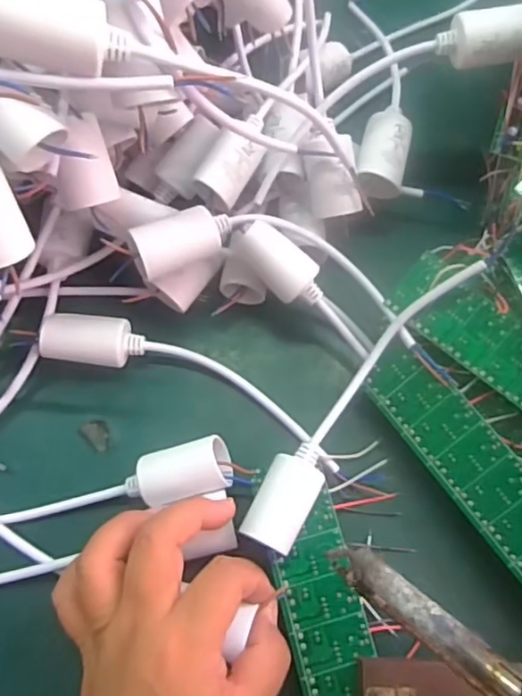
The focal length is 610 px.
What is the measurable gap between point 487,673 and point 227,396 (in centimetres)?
18.8

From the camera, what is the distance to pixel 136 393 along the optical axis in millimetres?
355

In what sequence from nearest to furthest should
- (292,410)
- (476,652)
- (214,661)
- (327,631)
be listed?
(476,652), (214,661), (327,631), (292,410)

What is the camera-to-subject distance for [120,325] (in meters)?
0.343

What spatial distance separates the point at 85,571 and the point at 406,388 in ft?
0.588

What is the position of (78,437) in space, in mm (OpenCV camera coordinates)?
(-101, 50, 348)

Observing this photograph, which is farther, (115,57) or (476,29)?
(476,29)

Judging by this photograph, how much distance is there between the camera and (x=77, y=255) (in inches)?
14.40

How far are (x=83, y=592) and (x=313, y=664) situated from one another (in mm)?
114

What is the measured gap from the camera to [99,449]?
0.346 meters

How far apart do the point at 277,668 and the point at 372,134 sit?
286 millimetres

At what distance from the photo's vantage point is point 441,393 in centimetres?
31.3

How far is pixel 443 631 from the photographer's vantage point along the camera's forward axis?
236 mm

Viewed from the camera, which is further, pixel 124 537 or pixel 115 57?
pixel 124 537

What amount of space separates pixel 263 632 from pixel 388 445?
0.382 ft

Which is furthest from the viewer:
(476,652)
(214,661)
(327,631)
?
(327,631)

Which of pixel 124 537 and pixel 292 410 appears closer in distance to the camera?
pixel 124 537

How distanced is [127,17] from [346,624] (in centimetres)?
28.8

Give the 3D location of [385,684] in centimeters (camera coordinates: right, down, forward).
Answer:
(5.7, 15.3, 27.2)

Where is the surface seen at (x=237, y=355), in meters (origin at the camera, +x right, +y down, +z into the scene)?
(-0.013, 0.005, 0.360)

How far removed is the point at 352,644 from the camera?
293 millimetres

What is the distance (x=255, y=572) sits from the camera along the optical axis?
283mm

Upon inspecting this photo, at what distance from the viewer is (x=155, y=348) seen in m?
0.353
